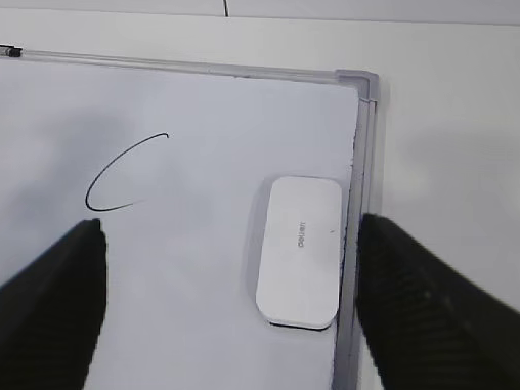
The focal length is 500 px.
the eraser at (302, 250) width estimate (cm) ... 6.5
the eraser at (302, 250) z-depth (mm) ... 414
